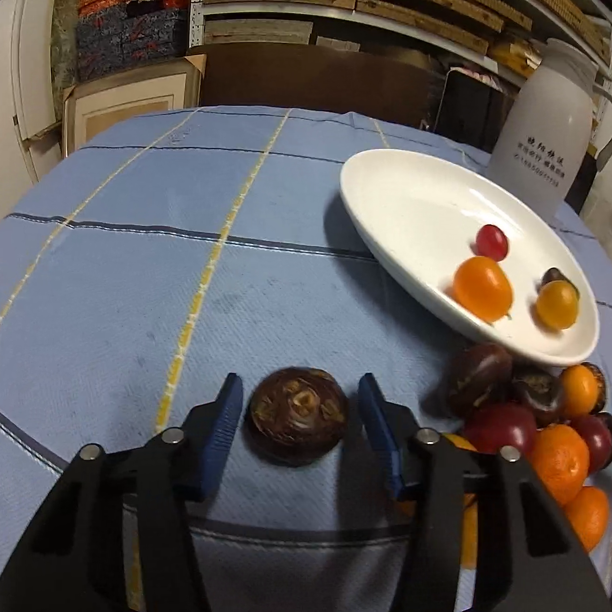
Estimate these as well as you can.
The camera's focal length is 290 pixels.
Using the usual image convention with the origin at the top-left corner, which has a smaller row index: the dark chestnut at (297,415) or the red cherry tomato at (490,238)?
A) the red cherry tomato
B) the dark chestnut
A
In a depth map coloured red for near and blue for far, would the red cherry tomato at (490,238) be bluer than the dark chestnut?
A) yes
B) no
A
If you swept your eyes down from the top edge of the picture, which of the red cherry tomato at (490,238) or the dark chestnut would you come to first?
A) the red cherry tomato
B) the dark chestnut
A
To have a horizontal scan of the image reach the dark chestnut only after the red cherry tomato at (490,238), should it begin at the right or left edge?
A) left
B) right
B
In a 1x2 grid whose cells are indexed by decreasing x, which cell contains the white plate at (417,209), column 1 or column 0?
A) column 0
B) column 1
A
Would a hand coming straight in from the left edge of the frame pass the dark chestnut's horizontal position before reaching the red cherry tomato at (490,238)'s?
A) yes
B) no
A
